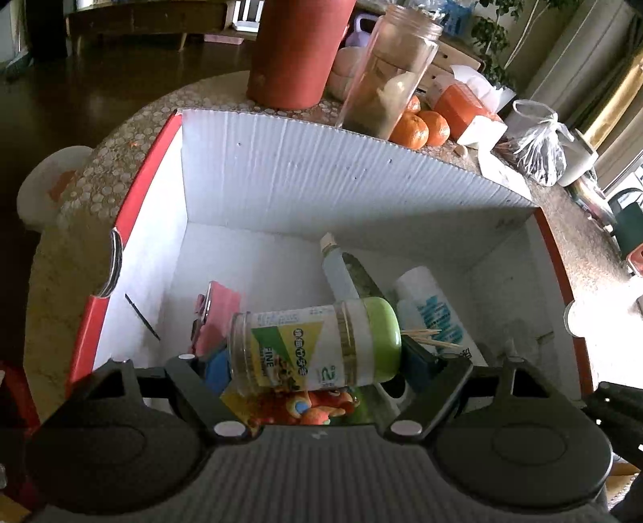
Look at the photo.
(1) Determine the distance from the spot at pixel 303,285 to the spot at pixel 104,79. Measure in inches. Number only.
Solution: 65.9
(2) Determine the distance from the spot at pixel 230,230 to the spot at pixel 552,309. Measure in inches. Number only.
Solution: 10.2
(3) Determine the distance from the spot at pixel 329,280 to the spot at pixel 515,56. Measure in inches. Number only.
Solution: 74.3
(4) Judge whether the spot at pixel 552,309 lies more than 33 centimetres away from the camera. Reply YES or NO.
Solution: NO
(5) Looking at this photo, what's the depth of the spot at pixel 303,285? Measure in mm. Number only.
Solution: 227
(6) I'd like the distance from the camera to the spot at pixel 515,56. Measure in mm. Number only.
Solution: 1120
